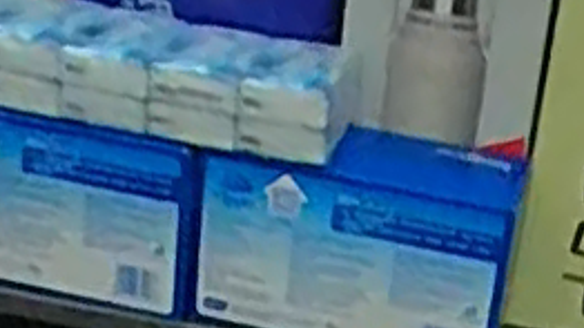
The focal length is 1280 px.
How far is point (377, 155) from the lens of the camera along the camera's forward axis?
71.6 cm

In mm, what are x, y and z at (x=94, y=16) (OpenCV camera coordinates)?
(-114, -85, 751)

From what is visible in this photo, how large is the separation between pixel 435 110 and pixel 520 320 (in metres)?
0.143

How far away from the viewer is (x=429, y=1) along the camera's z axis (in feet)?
2.480

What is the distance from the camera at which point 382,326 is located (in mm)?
744

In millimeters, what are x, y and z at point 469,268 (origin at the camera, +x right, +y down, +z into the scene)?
(101, 60, 721)

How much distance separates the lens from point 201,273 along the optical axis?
2.505ft

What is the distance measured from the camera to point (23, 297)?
2.527 feet

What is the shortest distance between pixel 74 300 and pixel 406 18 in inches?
9.98

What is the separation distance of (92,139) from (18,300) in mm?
118

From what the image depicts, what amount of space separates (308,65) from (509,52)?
0.143 m

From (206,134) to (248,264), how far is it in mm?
88

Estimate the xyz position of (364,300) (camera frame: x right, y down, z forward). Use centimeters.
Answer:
(4.2, 7.9, 74.1)

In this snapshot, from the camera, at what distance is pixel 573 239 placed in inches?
30.57

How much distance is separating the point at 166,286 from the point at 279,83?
15.7 cm

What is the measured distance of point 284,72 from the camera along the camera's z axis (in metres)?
0.716

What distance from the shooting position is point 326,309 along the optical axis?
74.9 centimetres

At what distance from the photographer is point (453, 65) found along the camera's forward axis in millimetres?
776
